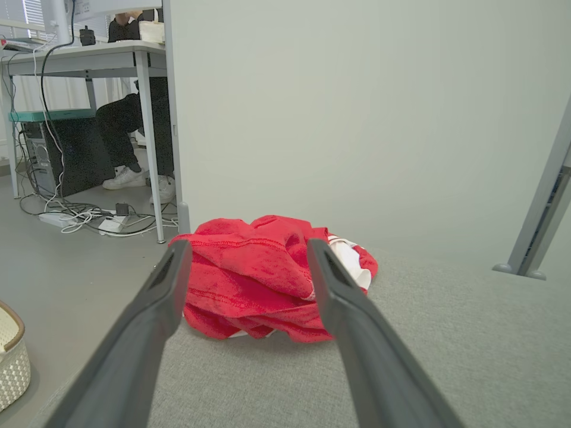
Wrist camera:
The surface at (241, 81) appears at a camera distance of 80.7 cm.
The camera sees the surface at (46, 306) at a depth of 80.1 cm.
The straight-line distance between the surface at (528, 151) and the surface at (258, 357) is 72.9 cm.
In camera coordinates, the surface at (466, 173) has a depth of 71.6 cm.
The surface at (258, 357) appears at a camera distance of 26.5 cm.
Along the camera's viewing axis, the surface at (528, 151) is 66.6 cm out.
